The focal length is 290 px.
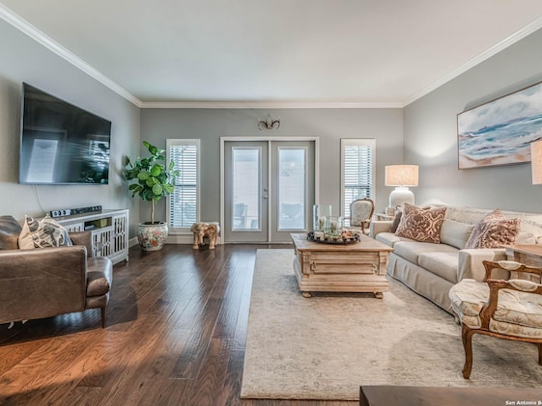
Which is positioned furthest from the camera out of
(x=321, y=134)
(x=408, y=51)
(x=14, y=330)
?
(x=321, y=134)

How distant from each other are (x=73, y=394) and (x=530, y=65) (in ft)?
14.9

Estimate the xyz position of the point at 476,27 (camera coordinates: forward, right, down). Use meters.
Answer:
(2.88, 2.07, -1.77)

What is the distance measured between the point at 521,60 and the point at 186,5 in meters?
3.37

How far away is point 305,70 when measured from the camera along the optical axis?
4.02 meters

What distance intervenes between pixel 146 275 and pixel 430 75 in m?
4.79

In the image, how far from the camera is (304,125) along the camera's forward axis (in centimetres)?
560

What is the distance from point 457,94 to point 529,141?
4.80 feet

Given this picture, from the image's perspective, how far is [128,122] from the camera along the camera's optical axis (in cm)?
522

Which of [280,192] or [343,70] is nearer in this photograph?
[343,70]

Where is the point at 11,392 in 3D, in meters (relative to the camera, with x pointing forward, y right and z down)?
(1.61, -1.40, 1.02)

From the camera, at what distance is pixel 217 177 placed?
5.68m

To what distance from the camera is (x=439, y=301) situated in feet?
8.58

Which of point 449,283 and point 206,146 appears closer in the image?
point 449,283

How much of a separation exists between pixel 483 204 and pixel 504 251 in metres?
1.51

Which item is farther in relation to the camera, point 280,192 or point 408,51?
point 280,192

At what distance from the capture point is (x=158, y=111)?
5.65 meters

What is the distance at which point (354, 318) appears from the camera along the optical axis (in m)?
2.44

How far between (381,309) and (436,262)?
0.67 meters

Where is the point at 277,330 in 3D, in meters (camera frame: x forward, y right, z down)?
(2.25, 0.05, 0.98)

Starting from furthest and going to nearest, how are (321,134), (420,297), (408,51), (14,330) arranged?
(321,134)
(408,51)
(420,297)
(14,330)

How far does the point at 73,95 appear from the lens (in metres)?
3.79

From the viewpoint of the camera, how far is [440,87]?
437cm
